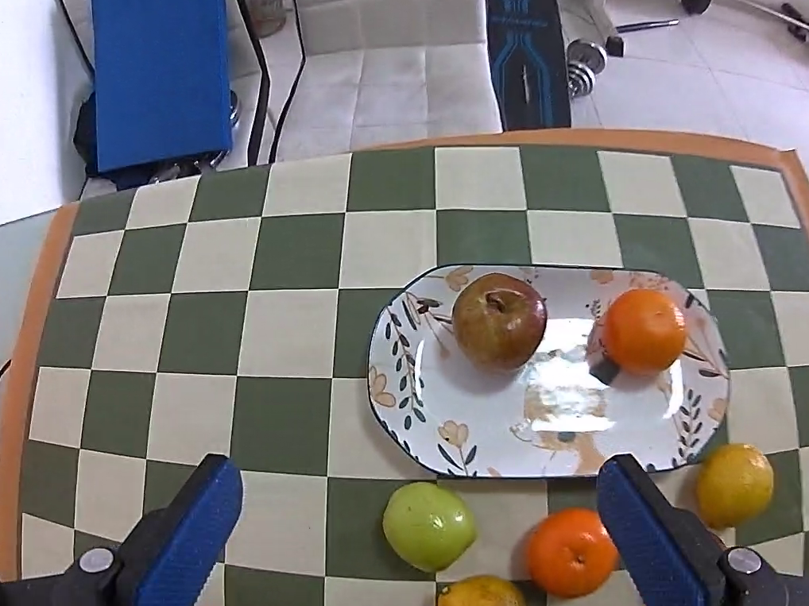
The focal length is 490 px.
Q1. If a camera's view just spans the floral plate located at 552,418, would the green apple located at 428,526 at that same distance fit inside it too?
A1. Yes

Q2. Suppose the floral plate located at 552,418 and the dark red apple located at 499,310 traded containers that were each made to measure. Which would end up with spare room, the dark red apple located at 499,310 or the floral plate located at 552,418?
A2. The dark red apple

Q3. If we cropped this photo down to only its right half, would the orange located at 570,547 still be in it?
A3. Yes

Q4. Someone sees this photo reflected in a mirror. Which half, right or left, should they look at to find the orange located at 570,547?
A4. Left

